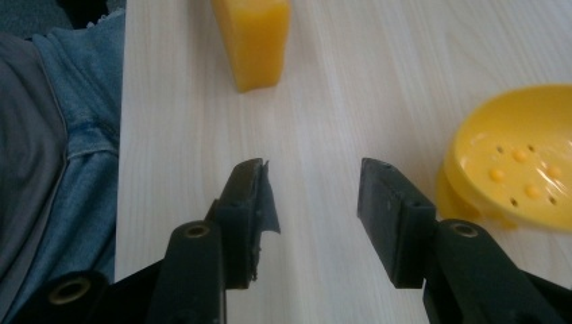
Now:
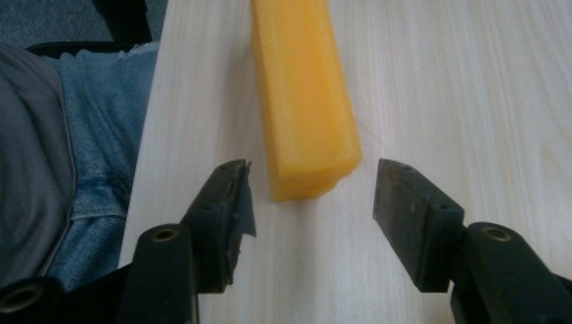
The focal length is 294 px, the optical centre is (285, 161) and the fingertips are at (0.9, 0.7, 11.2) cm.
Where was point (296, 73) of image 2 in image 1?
out of view
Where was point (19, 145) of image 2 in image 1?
[11, 97]
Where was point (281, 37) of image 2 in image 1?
out of view
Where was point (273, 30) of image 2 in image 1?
out of view
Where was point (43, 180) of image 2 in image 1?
[38, 124]
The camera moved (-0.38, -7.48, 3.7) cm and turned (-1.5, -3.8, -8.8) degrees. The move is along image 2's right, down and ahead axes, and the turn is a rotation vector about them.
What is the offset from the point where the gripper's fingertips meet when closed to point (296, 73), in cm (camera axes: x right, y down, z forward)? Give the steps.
In image 1: out of view, so can't triangulate
Depth: about 11.9 cm
Right of the camera = (x - centre x) * depth / focal length = (296 - 285) * 11.9 / 294 = 0.4 cm
Down from the camera = (y - centre y) * depth / focal length = (73 - 161) * 11.9 / 294 = -3.6 cm
From the fingertips = (right, down, depth) - fingertips = (0.4, -3.6, 11.9) - (0.9, 0.7, 11.2) = (-0.5, -4.3, 0.7) cm
Is that point where the fingertips would close? no
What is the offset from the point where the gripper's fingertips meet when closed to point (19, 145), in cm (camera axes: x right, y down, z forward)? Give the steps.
In image 1: (11, 97)
Lens distortion: small
Without the rotation = (11, 97) rotated by (1.5, 3.8, 8.8) degrees = (56, 55)
Shift in y = 55 - 145 = -90 px
Pixels from centre = 55 - 161 = -106 px
Depth = (focal length * move down - pixels from centre * move ahead) / shift = (294 * (-7.48) - (-106) * 3.7) / (-90) = (-2199.12 - (-392.2)) / (-90) = -1806.92 / (-90) = 20.1 cm
Right of the camera: about -18.4 cm
Down from the camera: about -1.2 cm
From the fingertips = (right, down, depth) - fingertips = (-18.4, -1.2, 20.1) - (0.9, 0.7, 11.2) = (-19.3, -1.9, 8.9) cm
Is that point where the fingertips would close? no
